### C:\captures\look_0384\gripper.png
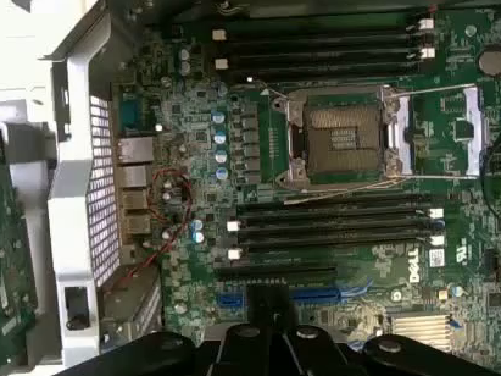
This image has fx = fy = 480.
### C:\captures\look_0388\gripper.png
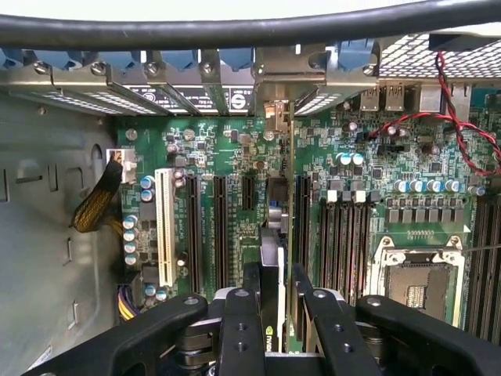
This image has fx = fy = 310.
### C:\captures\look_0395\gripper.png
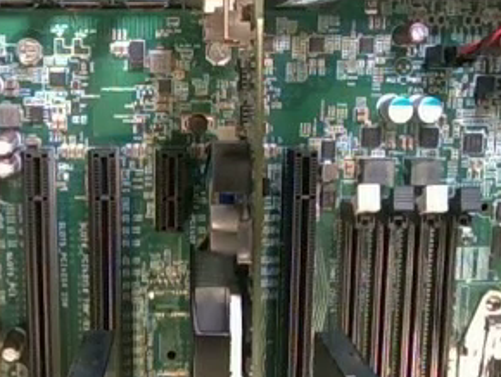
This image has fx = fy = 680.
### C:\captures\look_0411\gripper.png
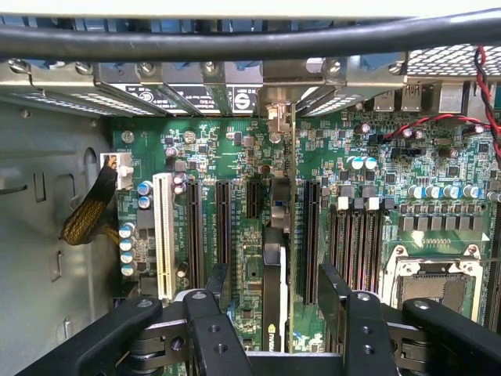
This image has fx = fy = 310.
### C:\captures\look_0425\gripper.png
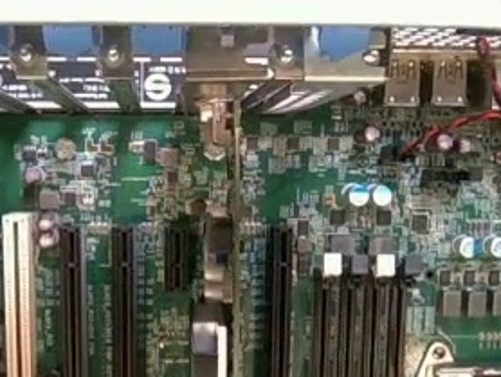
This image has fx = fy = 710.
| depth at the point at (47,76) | 16.8 cm |
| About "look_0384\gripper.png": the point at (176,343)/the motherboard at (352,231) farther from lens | The motherboard at (352,231) |
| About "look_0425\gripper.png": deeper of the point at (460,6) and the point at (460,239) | The point at (460,239) |
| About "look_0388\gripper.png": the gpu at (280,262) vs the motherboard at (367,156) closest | The gpu |
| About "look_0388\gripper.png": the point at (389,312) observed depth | 9.8 cm |
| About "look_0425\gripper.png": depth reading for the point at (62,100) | 23.2 cm |
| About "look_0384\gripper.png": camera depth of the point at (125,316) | 25.6 cm |
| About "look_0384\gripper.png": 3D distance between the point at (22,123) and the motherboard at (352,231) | 25.8 cm |
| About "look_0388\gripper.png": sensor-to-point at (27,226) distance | 14.1 cm |
